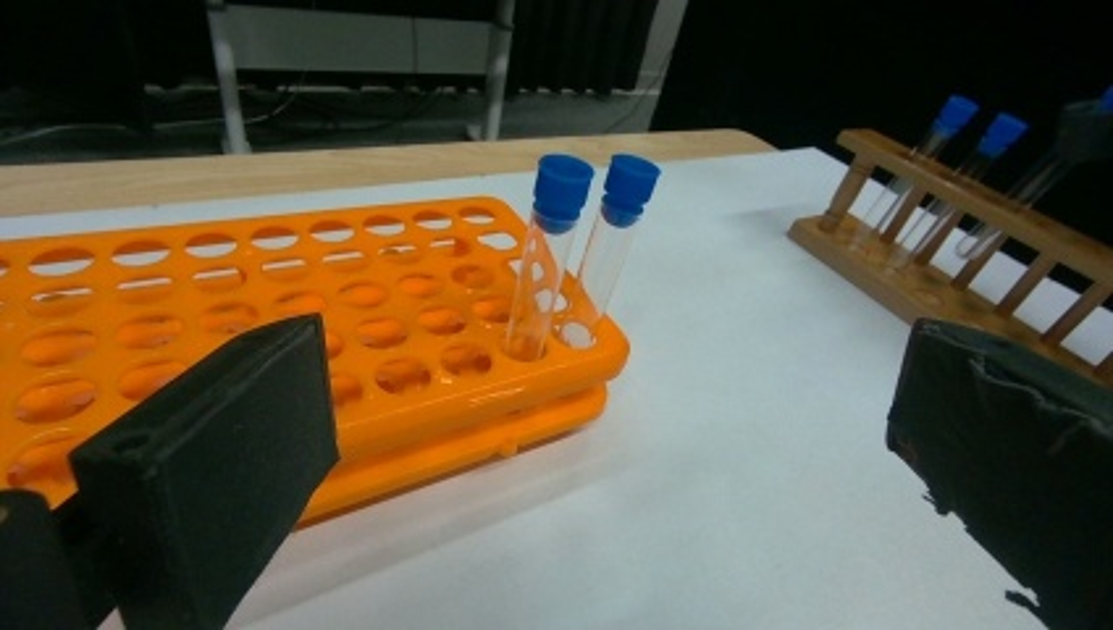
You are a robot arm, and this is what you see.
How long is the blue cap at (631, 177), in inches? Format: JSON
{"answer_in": 0.8}
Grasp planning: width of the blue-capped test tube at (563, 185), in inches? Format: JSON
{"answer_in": 0.5}
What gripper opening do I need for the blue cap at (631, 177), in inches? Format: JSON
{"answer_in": 0.6}
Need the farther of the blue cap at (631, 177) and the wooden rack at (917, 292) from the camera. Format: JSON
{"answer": "wooden rack"}
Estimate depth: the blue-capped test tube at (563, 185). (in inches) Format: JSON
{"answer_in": 6.3}
